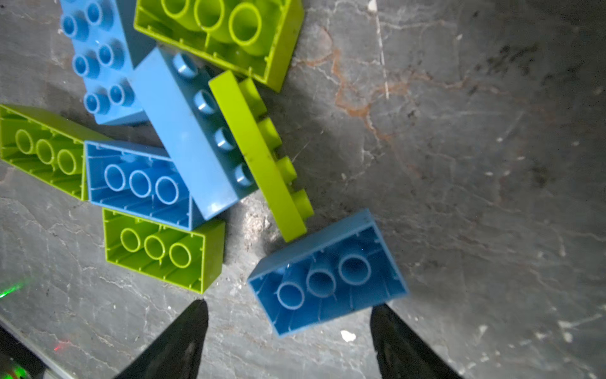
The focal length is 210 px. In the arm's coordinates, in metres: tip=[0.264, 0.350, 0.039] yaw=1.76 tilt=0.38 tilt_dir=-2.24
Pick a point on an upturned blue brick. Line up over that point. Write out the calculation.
Upturned blue brick: at (327, 272)
Spot straight below the gripper: (290, 305)
Error right in the image ≈ 0.017 m
Error up in the image ≈ 0.017 m
Image right, in the arm's axes = (cos(yaw), sin(yaw)) = (cos(1.76), sin(1.76)) = (-0.188, 0.982)
Image up, in the arm's axes = (-sin(yaw), cos(yaw)) = (-0.982, -0.188)
Move = error right · image right + error up · image up = 0.017 · (-0.188, 0.982) + 0.017 · (-0.982, -0.188) = (-0.020, 0.013) m
New position = tip + move = (0.264, 0.350) + (-0.020, 0.013) = (0.244, 0.363) m
Distance to move = √((-0.020)² + 0.013²) = 0.024 m
Lined up already (within 0.02 m)? 0.024 ≥ 0.02, so no
